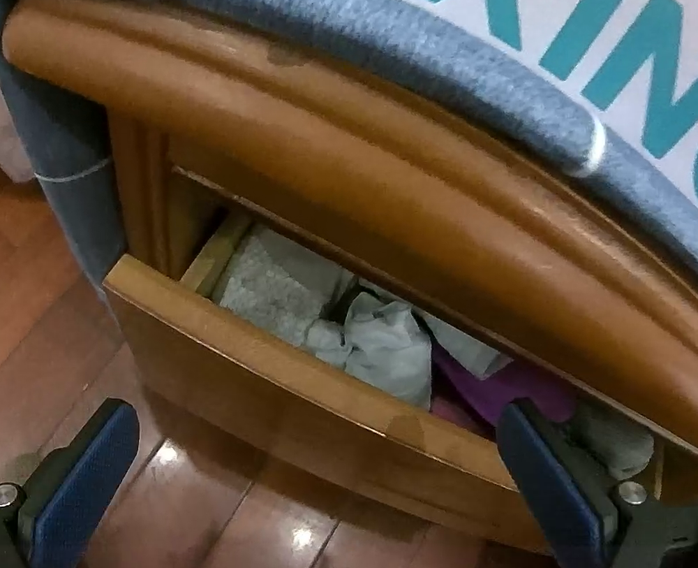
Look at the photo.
When the point at (x=246, y=35) and the point at (x=1, y=379) are compared by camera distance, the farther is the point at (x=1, y=379).
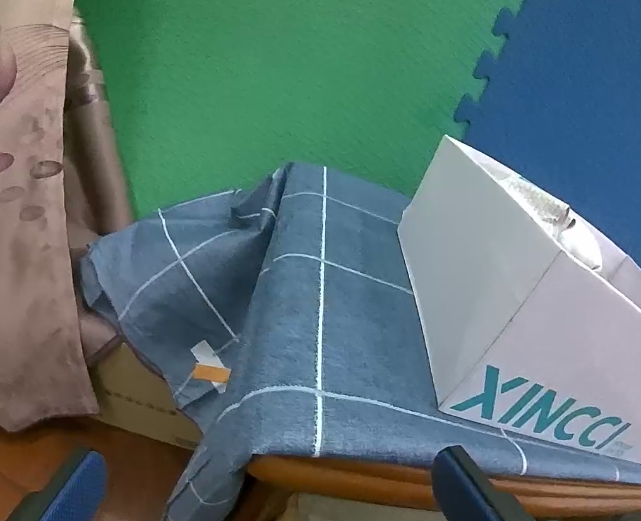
When the point at (x=353, y=338) and the point at (x=425, y=46) are compared by camera distance, the farther is the point at (x=425, y=46).
